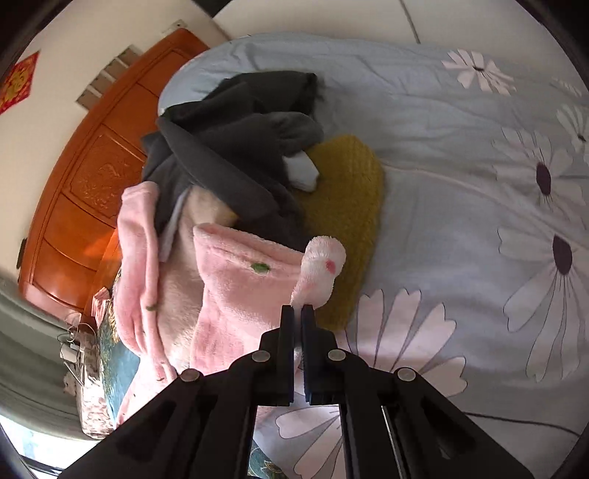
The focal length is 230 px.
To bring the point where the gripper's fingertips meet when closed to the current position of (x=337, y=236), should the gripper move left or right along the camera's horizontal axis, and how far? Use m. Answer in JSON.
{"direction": "right", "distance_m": 0.052}

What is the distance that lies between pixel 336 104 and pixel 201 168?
0.348 metres

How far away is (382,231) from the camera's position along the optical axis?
9.82 inches

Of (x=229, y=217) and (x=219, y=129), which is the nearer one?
(x=229, y=217)

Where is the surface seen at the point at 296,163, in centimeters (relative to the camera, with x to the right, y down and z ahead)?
(0.6, -12.8, 30.6)

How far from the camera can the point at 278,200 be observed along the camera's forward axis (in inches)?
10.56

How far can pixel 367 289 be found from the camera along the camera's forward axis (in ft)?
0.775

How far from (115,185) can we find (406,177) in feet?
3.816

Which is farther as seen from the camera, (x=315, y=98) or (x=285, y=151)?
(x=315, y=98)

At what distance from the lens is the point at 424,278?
20.6 cm

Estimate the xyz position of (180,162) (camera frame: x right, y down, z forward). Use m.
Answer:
(-0.150, -0.121, 0.258)

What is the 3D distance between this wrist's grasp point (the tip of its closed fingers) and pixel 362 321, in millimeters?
127

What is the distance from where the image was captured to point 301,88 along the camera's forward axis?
378mm

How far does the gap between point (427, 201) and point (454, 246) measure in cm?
6.4

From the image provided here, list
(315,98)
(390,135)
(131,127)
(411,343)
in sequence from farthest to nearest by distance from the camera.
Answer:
(131,127), (315,98), (390,135), (411,343)

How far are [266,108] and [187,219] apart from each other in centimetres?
27.7

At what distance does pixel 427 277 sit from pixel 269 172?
23.3 centimetres

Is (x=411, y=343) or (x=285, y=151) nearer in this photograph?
(x=411, y=343)

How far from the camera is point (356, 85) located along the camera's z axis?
38.4 centimetres

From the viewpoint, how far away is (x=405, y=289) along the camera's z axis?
213mm

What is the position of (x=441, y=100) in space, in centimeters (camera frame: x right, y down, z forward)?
(28.3, -29.0, 28.6)

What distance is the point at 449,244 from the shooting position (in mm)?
199

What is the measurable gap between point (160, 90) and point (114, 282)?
1.018 m

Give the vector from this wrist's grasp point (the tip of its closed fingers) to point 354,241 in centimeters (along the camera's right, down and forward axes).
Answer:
(7.1, -5.0, 12.5)

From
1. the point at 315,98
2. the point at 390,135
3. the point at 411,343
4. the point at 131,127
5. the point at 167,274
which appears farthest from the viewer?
the point at 131,127

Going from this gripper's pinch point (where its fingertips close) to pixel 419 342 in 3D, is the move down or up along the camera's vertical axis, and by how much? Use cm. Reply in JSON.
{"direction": "down", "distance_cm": 5.1}

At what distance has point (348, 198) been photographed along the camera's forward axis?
27.8cm
